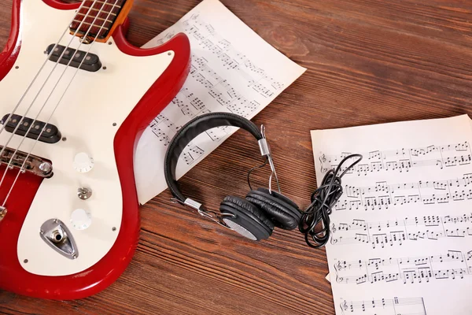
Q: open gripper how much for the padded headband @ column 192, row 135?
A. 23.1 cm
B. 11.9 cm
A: B.
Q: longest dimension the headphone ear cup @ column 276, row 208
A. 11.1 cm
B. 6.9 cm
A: B.
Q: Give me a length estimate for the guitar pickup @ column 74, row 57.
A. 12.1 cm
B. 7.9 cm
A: B.
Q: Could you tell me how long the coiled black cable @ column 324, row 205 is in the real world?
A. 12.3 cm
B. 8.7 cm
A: A.
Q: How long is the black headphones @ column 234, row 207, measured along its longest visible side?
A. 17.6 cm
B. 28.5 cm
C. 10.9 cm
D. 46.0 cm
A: A.
